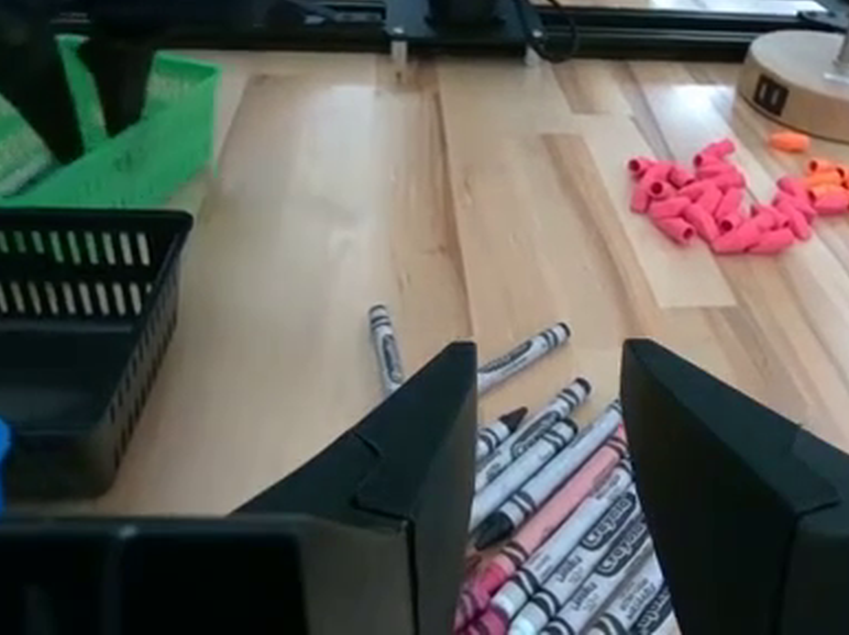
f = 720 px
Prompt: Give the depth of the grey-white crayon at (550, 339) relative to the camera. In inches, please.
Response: 12 in.

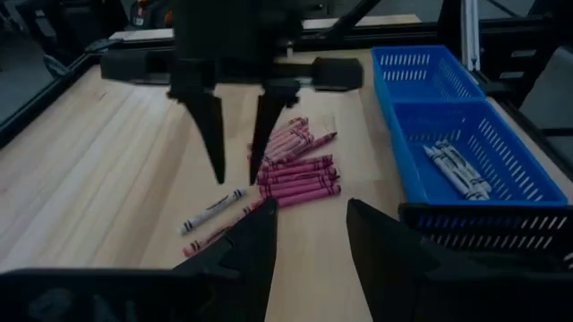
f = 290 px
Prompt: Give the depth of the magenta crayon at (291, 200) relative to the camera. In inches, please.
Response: 12 in.

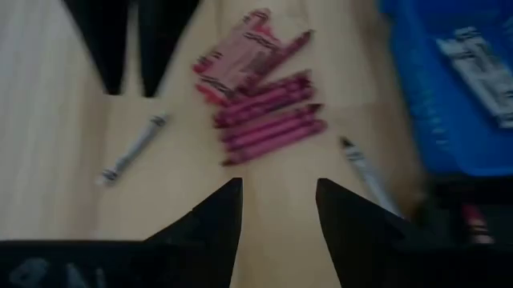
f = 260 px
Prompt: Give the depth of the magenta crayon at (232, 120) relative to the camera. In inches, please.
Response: 9 in.

